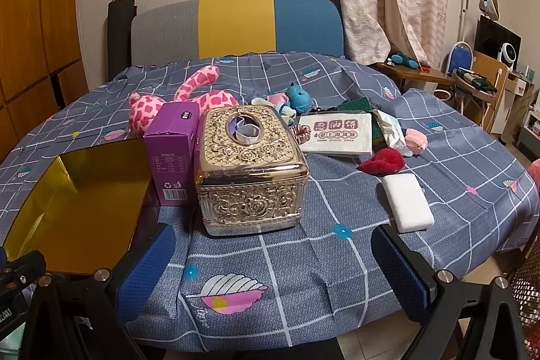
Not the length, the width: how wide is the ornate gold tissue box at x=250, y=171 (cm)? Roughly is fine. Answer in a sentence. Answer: The span of the ornate gold tissue box at x=250, y=171 from edge to edge is 11 cm.
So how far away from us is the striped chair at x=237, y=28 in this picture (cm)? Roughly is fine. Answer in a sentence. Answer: From the viewpoint of this photo, the striped chair at x=237, y=28 is 100 cm away.
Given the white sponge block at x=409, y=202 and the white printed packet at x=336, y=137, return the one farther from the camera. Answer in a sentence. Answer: Comparing the white sponge block at x=409, y=202 with the white printed packet at x=336, y=137, the object at greater depth is the white printed packet.
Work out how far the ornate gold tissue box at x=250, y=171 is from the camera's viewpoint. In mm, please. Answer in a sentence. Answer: The distance between the lens and the ornate gold tissue box at x=250, y=171 is 222 mm.
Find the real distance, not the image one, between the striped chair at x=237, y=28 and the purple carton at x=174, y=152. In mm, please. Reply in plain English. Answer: Straight-line distance, the striped chair at x=237, y=28 to the purple carton at x=174, y=152: 956 mm.
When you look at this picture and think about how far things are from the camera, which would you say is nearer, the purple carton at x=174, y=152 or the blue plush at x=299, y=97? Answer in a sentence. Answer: Checking the purple carton at x=174, y=152 against the blue plush at x=299, y=97, the one with less depth is the purple carton.
